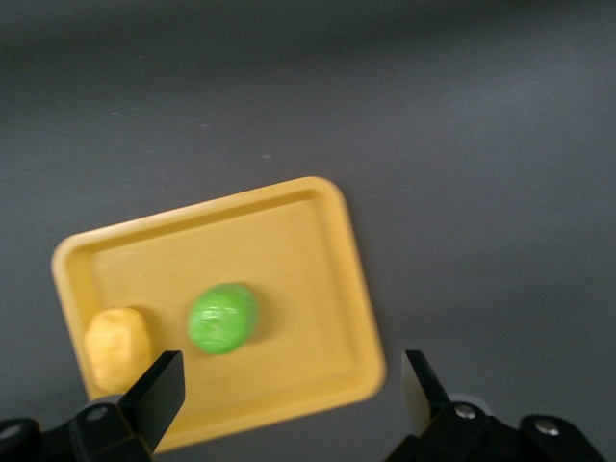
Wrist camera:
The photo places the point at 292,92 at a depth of 0.436 m.
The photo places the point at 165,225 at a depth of 0.414 m.
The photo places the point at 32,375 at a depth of 0.437 m.
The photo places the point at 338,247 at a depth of 0.425 m.
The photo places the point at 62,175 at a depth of 0.430 m.
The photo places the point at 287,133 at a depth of 0.438 m.
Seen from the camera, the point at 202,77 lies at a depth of 0.431 m.
